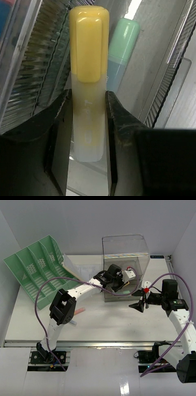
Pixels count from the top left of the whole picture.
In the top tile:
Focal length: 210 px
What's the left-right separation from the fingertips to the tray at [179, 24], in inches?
Right: 3.7 inches
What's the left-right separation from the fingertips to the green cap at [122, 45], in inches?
Right: 1.3 inches
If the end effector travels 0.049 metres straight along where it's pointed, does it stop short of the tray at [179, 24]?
Yes
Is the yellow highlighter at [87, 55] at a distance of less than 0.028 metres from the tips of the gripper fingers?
No
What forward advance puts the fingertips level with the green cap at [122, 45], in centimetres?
9.0 centimetres
